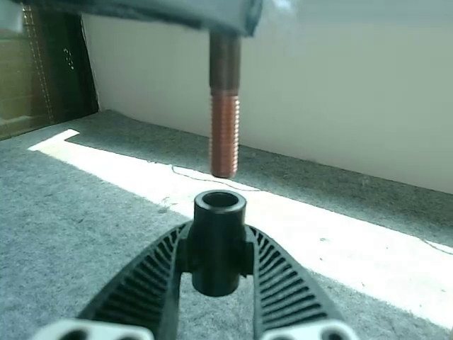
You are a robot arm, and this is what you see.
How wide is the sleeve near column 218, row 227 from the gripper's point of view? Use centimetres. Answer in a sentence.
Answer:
The width of the sleeve near column 218, row 227 is 2.1 cm.
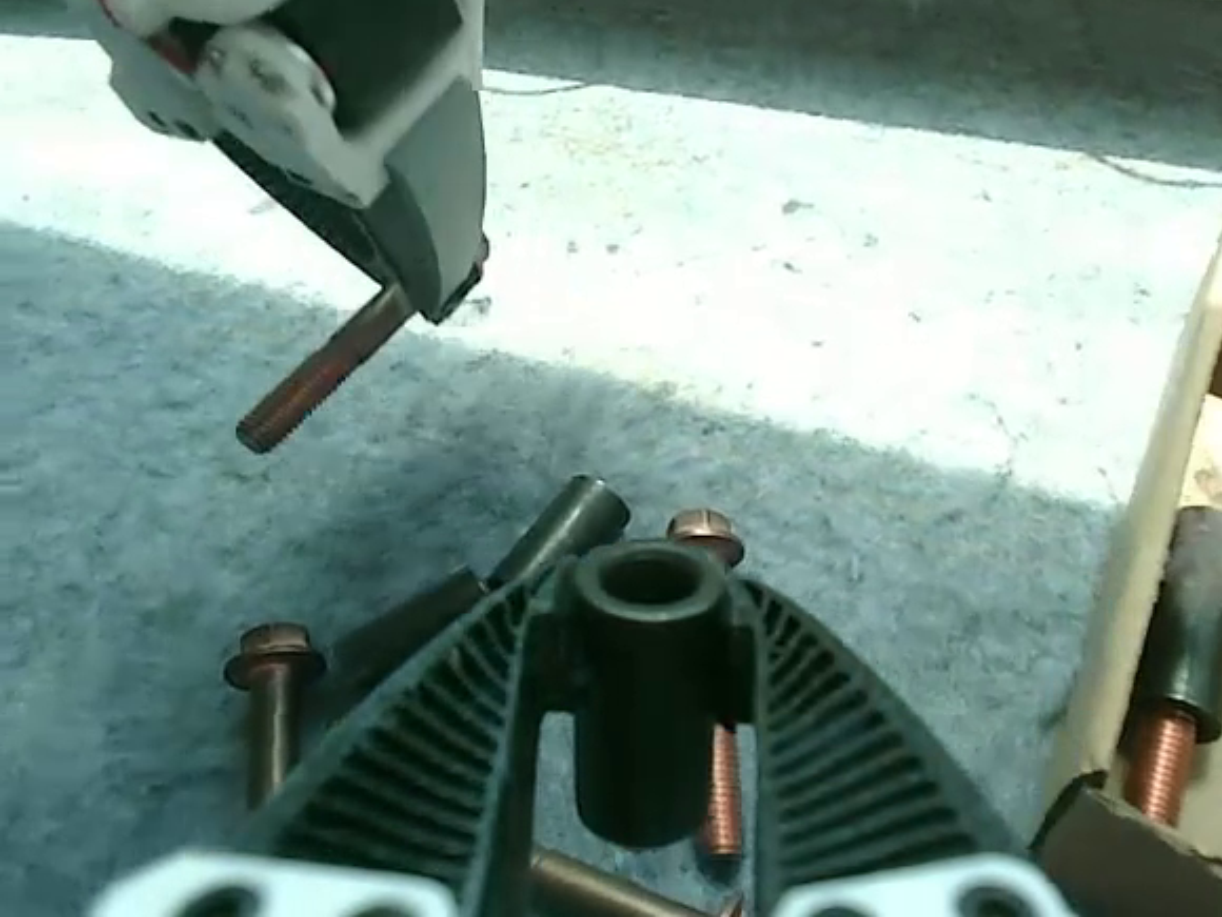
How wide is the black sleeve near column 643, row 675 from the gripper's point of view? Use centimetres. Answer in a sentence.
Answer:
The width of the black sleeve near column 643, row 675 is 2.0 cm.
